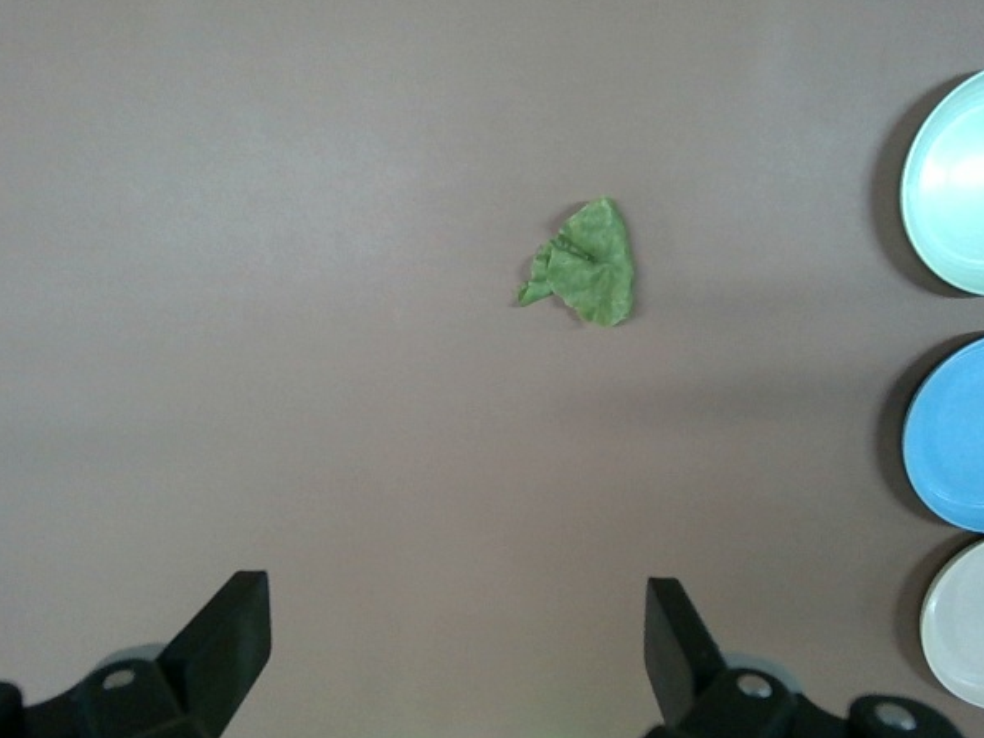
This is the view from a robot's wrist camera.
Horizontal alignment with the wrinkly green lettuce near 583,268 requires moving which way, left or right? right
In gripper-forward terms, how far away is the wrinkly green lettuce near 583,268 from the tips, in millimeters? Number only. 421
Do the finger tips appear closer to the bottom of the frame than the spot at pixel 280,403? yes
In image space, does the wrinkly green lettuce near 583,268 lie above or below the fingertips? above
